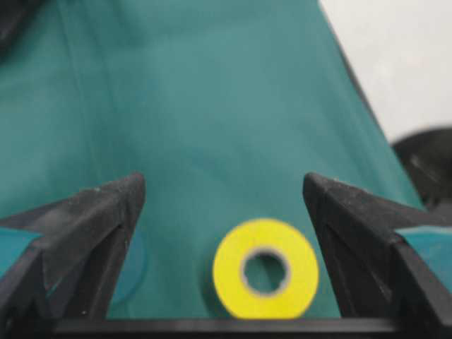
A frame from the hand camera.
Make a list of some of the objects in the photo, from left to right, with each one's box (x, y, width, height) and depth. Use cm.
- blue round object: [111, 230, 36, 74], 33.2 cm
- yellow tape roll: [213, 219, 106, 100], 32.0 cm
- black round object: [393, 129, 59, 81], 67.7 cm

